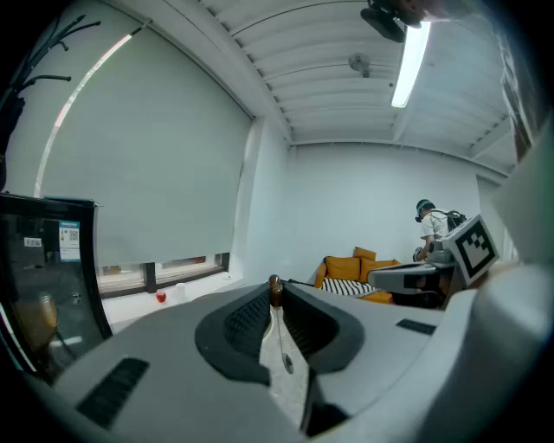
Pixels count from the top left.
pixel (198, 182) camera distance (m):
1.1
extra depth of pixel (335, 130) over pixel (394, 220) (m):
0.3
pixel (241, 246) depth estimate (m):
1.5
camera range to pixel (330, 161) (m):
2.2
